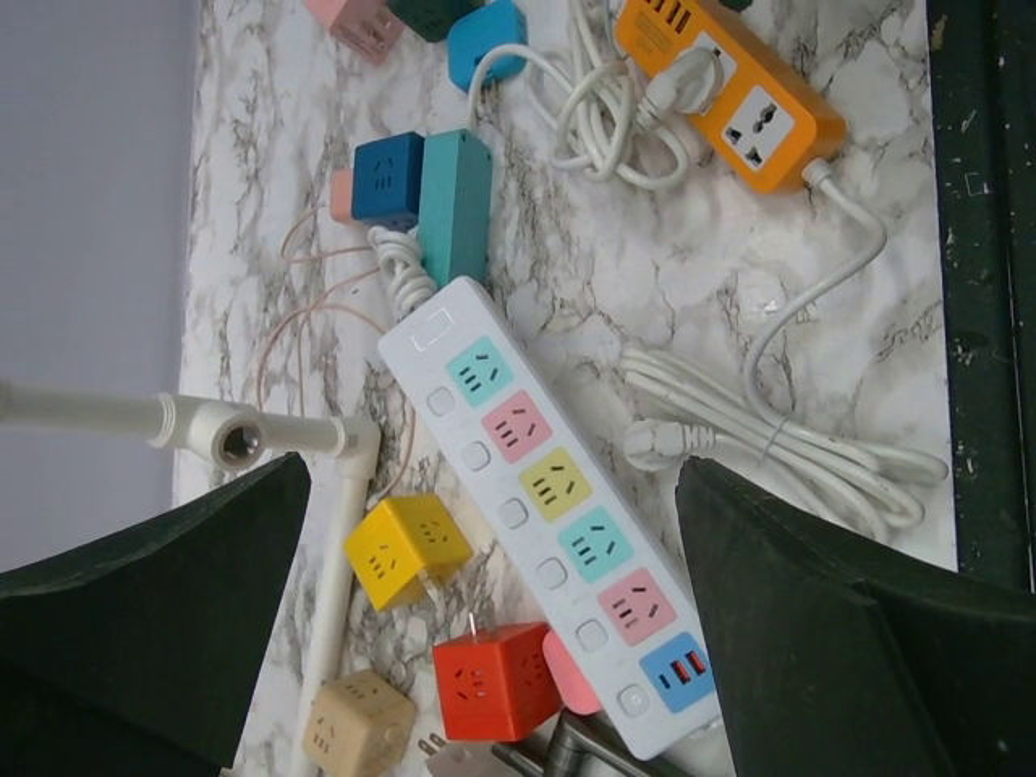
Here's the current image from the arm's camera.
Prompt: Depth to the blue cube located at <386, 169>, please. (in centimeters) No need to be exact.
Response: ~47 cm

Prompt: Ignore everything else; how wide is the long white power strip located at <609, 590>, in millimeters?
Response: ~76 mm

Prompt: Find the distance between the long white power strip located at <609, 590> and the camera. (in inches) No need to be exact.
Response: ~14 in

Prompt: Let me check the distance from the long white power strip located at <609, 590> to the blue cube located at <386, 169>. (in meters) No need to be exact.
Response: ~0.34 m

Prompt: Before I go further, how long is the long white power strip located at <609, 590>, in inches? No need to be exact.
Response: ~12 in

